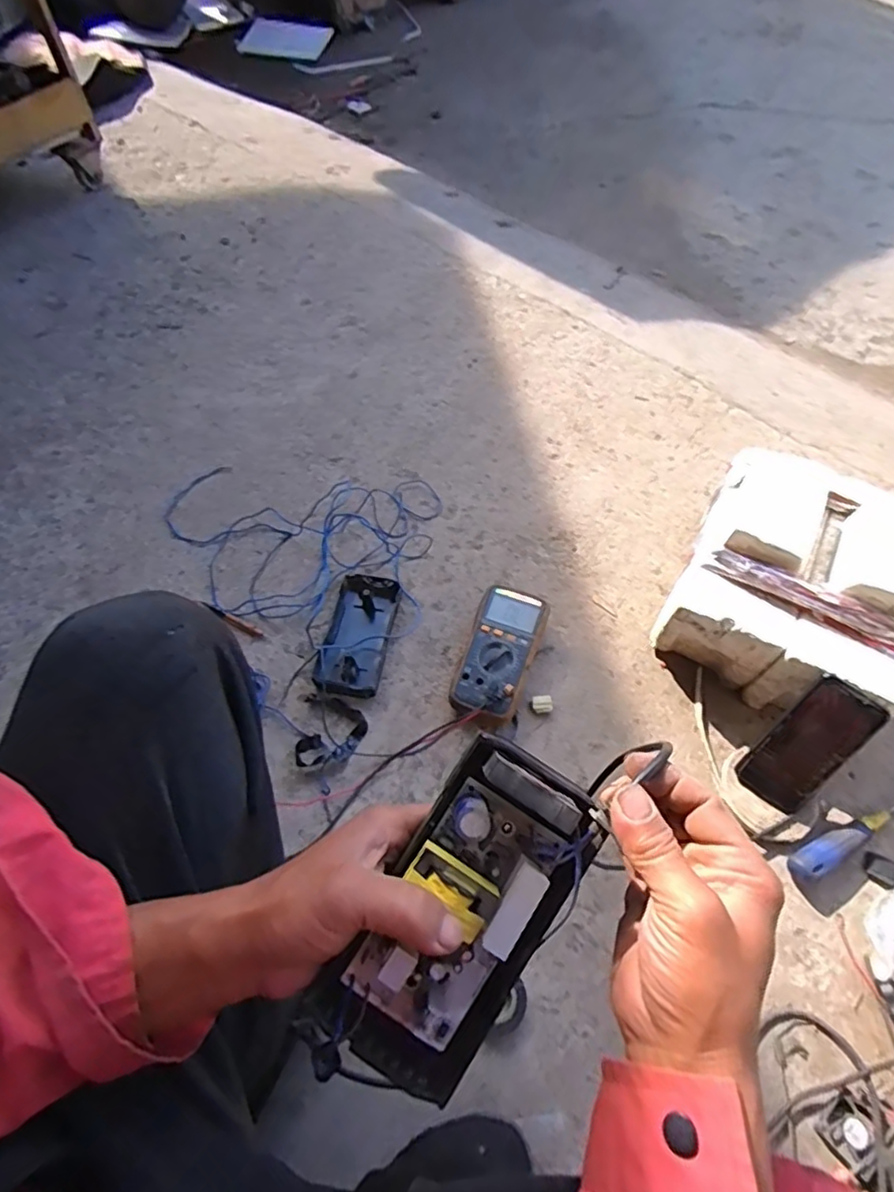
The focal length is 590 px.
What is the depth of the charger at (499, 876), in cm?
30.7
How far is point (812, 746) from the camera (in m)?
0.679
